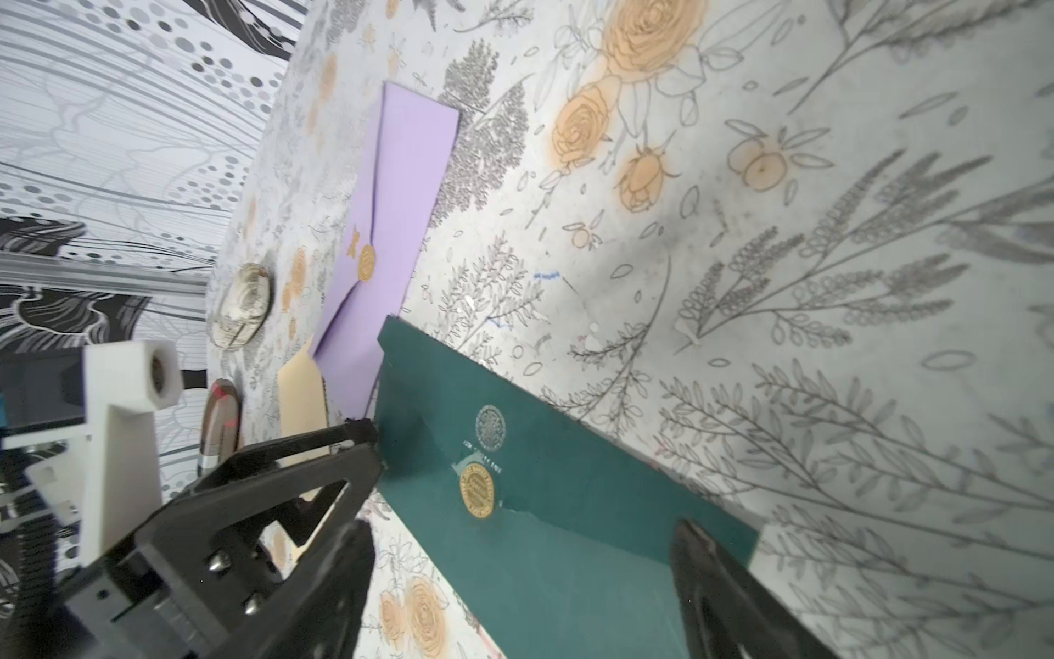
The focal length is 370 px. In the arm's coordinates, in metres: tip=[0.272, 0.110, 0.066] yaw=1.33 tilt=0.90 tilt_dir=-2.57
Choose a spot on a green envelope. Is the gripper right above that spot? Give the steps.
Green envelope: at (559, 542)
Going straight down, the gripper lands at: (621, 493)
Error right in the image ~ -0.028 m
Error up in the image ~ -0.024 m
Image right, in the arm's axes = (cos(yaw), sin(yaw)) = (cos(1.33), sin(1.33)) = (0.238, 0.971)
Image up, in the arm's axes = (-sin(yaw), cos(yaw)) = (-0.971, 0.238)
Move = error right * image right + error up * image up = -0.028 * (0.238, 0.971) + (-0.024) * (-0.971, 0.238) = (0.017, -0.033) m
Goal = tip + move = (0.272, 0.110) + (0.017, -0.033) = (0.289, 0.077) m
Distance to move = sqrt(0.017**2 + (-0.033)**2) = 0.037 m
Lined up (within 0.02 m)? 0.037 >= 0.02, so no
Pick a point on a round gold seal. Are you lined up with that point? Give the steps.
Round gold seal: at (478, 490)
Going straight down, the gripper lands at: (621, 493)
Error right in the image ~ -0.076 m
Error up in the image ~ -0.014 m
Image right, in the arm's axes = (cos(yaw), sin(yaw)) = (cos(1.33), sin(1.33)) = (0.238, 0.971)
Image up, in the arm's axes = (-sin(yaw), cos(yaw)) = (-0.971, 0.238)
Move = error right * image right + error up * image up = -0.076 * (0.238, 0.971) + (-0.014) * (-0.971, 0.238) = (-0.004, -0.077) m
Goal = tip + move = (0.272, 0.110) + (-0.004, -0.077) = (0.268, 0.033) m
Distance to move = sqrt((-0.004)**2 + (-0.077)**2) = 0.077 m
Lined up (within 0.02 m)? 0.077 >= 0.02, so no
